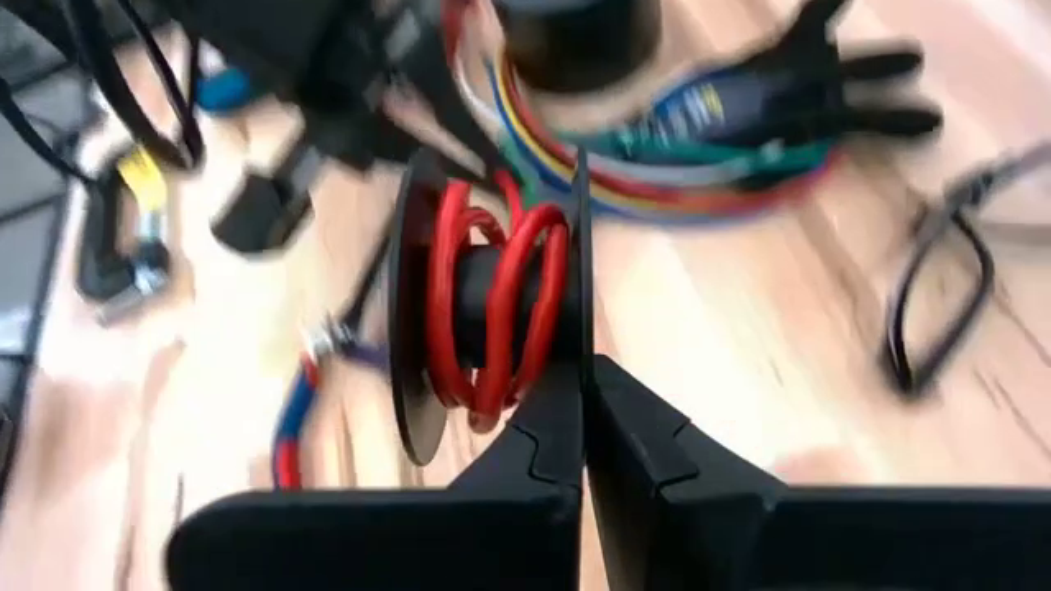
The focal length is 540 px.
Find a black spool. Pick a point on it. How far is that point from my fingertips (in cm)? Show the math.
Where the fingertips would meet: pixel (576, 384), depth ≈ 10.9 cm
Black spool: pixel (582, 41), depth ≈ 31.6 cm
Ahead = object depth − fingertip depth = 31.6 − 10.9 = 20.7 cm
Right of the fingertips ≈ 2.4 cm
Down from the fingertips ≈ -16.8 cm
Total distance = √(ahead² + right² + down²) = √(20.7² + 2.4² + (-16.8)²) = 26.8 cm
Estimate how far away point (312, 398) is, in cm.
31.4
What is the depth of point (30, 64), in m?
0.572
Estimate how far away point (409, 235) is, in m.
0.109
